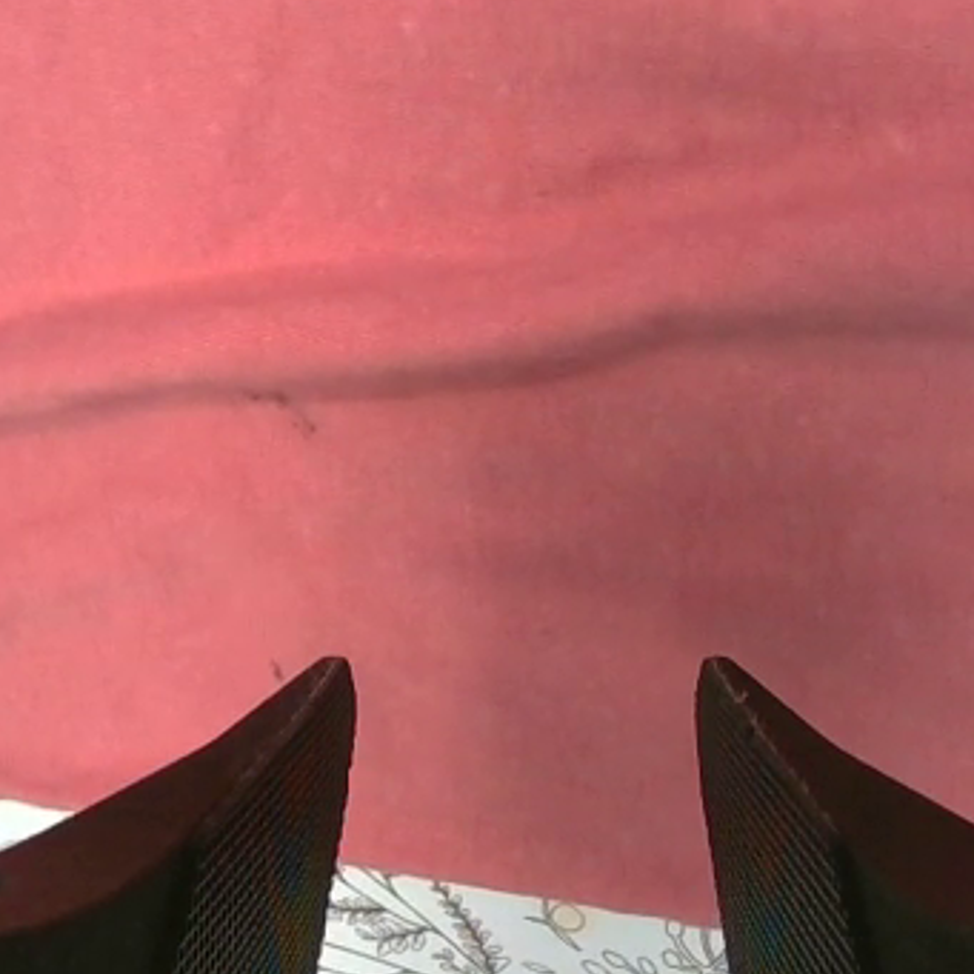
(1) Tell me how much farther the gripper must advance to line up with the pink cloth near x=521, y=275. A rough figure will do.
Solution: 6 cm along the approach axis.
